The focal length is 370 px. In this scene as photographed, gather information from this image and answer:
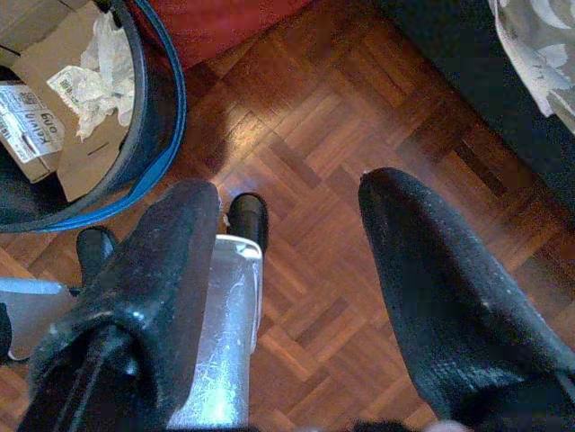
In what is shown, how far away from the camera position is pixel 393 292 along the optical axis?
7.9 cm

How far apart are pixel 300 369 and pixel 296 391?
0.044m

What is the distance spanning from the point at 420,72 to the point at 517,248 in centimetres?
36.5

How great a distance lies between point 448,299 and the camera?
2.37 inches

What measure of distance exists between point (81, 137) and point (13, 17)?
144mm

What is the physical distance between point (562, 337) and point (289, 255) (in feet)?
1.794

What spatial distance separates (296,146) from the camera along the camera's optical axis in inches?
24.54

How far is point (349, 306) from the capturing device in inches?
26.06

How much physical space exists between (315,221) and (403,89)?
270 mm

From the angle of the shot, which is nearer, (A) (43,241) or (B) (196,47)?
(B) (196,47)

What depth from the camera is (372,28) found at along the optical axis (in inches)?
23.32

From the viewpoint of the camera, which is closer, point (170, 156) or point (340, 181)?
point (170, 156)

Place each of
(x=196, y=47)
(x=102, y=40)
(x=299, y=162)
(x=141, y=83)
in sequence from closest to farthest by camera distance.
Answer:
(x=141, y=83), (x=102, y=40), (x=196, y=47), (x=299, y=162)

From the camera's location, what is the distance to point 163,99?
38.6 centimetres

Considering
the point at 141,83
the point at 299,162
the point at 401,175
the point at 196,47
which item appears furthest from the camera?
the point at 299,162

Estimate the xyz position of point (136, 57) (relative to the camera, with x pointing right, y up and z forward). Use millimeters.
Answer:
(-139, 145, 335)

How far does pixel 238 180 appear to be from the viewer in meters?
0.633

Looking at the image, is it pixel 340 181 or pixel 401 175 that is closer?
pixel 401 175

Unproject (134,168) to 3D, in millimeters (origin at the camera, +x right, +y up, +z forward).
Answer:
(-159, 47, 379)

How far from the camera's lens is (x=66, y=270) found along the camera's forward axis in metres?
0.660

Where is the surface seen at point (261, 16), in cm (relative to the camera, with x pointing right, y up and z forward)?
(-3.6, 29.2, 53.6)

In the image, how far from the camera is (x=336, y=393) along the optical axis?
2.248 feet
